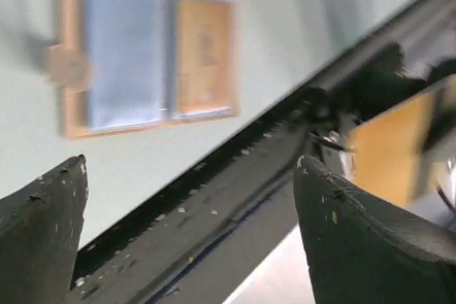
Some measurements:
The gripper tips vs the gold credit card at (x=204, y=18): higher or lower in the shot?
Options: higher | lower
lower
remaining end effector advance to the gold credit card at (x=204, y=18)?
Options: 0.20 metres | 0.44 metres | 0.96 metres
0.20 metres
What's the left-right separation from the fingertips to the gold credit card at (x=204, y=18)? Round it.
right by 0.01 metres
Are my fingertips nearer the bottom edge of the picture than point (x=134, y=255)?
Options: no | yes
no
